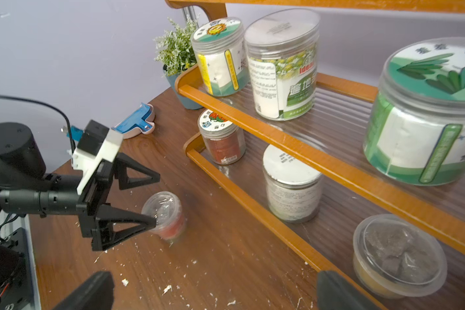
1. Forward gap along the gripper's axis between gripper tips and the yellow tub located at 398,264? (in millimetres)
Approx. 101 mm.
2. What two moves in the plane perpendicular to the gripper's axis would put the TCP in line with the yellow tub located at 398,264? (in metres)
Shift 0.203 m right and 0.110 m down.
